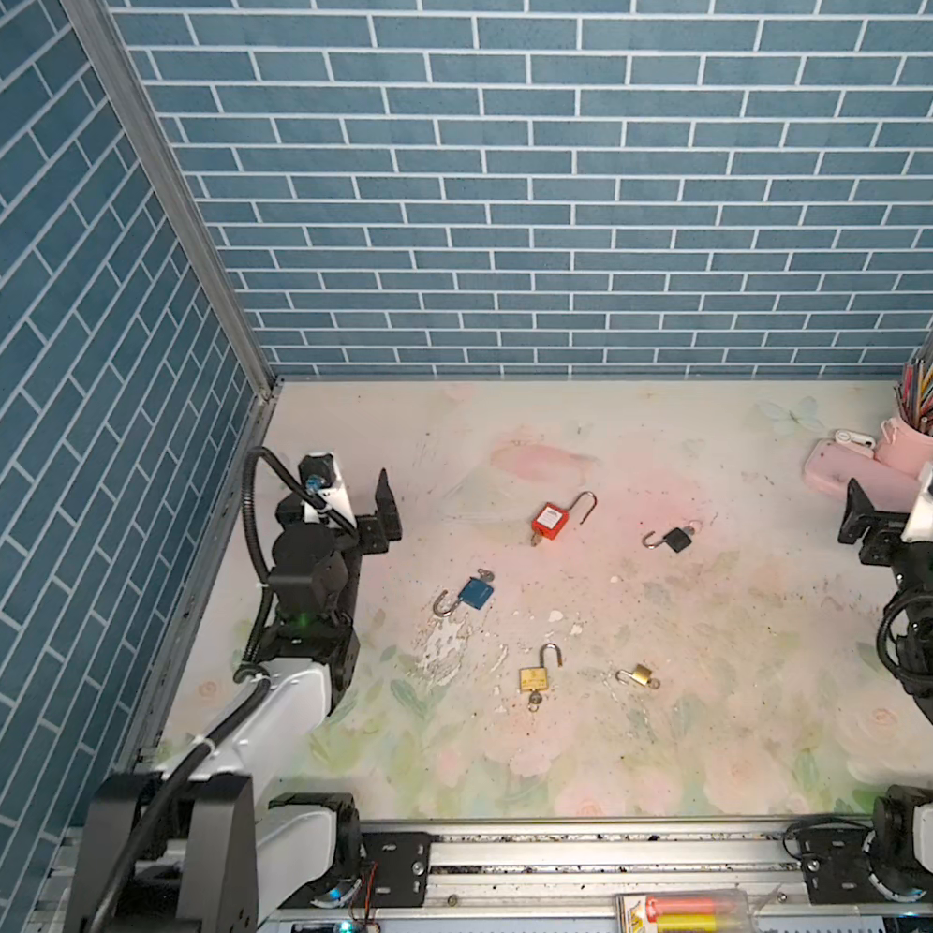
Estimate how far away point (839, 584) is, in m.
0.99
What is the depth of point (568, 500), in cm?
106.4
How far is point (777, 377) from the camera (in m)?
1.27
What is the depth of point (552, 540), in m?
1.02
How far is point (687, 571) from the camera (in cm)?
99.8
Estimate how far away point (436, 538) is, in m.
1.03
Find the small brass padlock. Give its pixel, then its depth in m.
(643, 675), 0.892 m
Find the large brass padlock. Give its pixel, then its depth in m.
(531, 679), 0.884 m
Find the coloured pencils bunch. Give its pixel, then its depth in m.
(929, 395), 1.059 m
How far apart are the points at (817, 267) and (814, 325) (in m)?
0.13
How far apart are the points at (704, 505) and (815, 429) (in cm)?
26.3
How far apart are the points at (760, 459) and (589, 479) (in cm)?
28.1
